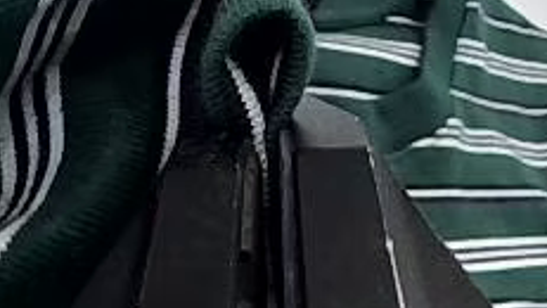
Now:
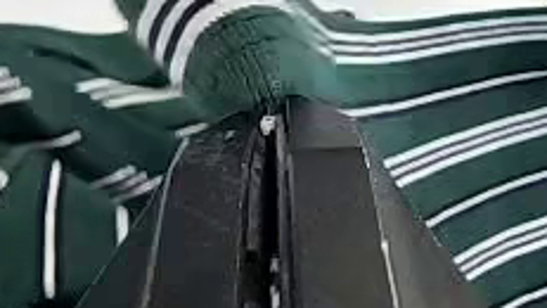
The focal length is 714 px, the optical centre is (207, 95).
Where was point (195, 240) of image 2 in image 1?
on the gripper
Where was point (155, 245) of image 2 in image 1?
on the gripper
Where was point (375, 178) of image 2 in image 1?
on the gripper
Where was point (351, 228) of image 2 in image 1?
on the gripper
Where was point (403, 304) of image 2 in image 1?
on the gripper
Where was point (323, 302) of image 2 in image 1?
on the gripper
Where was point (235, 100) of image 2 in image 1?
on the gripper
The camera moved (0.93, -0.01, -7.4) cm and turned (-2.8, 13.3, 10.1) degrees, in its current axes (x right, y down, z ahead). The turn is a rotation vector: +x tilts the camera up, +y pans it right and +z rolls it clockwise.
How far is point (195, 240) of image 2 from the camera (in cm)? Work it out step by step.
Match in image 1: it moves with the camera, so can't triangulate
Estimated depth ~ 6.7 cm
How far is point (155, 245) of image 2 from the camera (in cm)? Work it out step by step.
Match in image 1: it moves with the camera, so can't triangulate
Estimated depth ~ 6.8 cm
